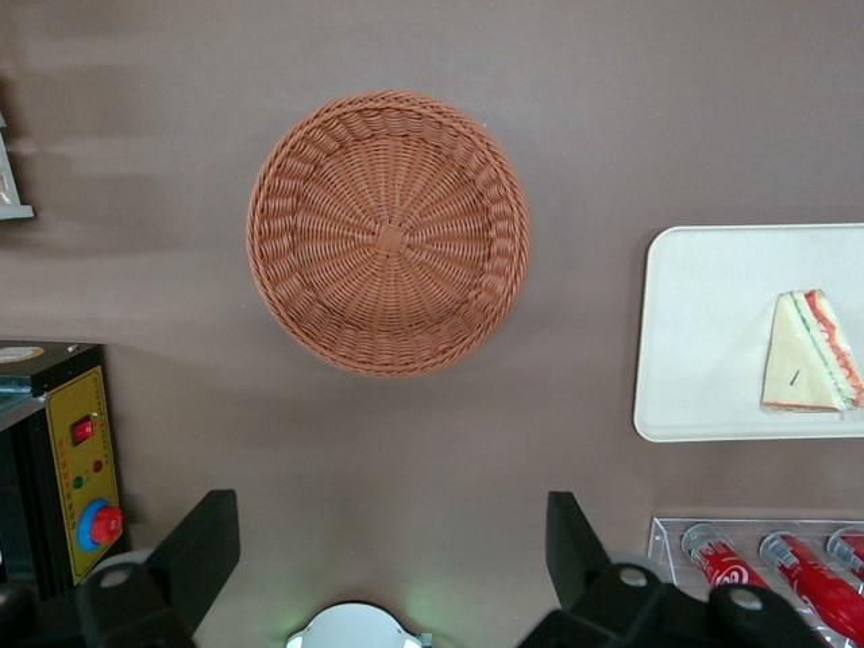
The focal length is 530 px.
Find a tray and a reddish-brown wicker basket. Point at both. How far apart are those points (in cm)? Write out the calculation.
Tray: at (716, 280), depth ≈ 61.1 cm
Reddish-brown wicker basket: at (388, 232), depth ≈ 58.0 cm
Difference across the image ≈ 38.5 cm
Depth difference = 61.1 - 58.0 = 3.1 cm
Total distance = sqrt(difference across the image^2 + depth difference^2) = sqrt(38.5^2 + 3.1^2) = 38.6 cm
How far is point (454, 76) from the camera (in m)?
0.55
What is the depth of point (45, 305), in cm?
61.2
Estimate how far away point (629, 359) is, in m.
0.64
